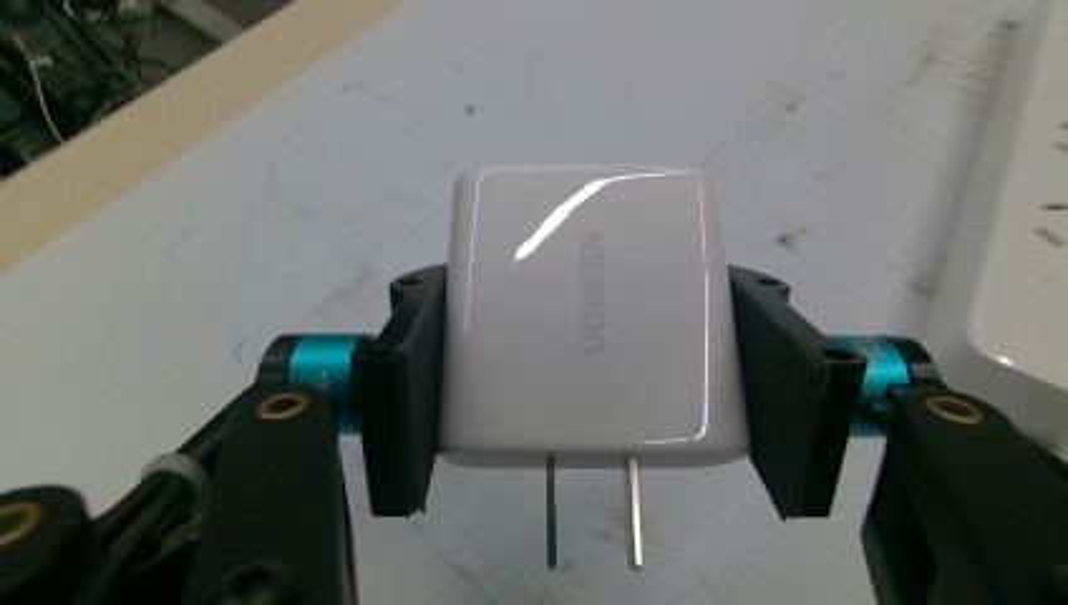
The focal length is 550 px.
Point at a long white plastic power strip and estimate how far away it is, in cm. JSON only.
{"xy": [996, 334], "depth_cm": 16.1}
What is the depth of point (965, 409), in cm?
7.1
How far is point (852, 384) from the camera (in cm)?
7.2
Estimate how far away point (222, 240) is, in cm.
23.7
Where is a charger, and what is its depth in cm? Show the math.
Location: (590, 379)
Edge pixels: (444, 366), (736, 366)
Size in the image = 736 - 444 = 292 px
Real size ≈ 4.9 cm
Distance from the camera = focal length · real size / size in the image = 550 · 4.9 / 292 = 9.2 cm
